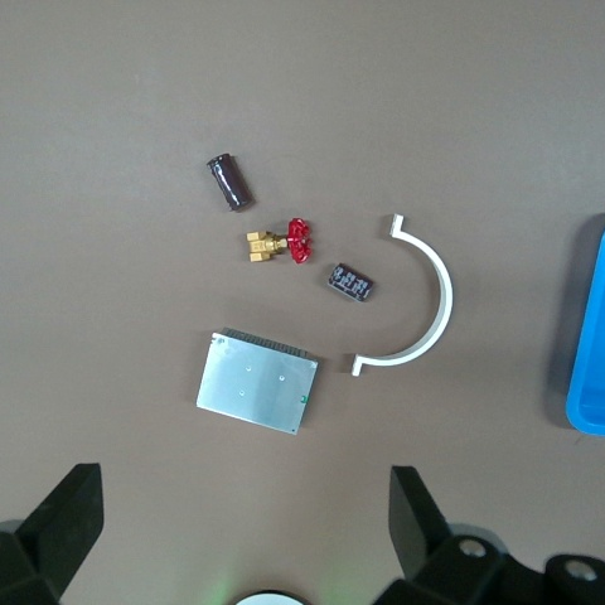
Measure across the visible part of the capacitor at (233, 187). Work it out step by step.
Physical size ≈ 6.7 cm
Edges: (218, 155), (244, 208)
Apparent size = sqrt((244 - 218)^2 + (208 - 155)^2) = 59 px
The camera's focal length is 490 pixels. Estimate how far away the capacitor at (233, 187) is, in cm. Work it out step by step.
Distance from the camera = focal length * physical size / apparent size = 490 * 6.7 / 59 = 55.6 cm
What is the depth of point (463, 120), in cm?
54.9
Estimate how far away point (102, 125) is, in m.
0.58
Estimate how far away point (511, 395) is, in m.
0.60
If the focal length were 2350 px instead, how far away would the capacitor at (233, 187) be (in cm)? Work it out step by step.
Distance from the camera = focal length * physical size / apparent size = 2350 * 6.7 / 59 = 266.9 cm
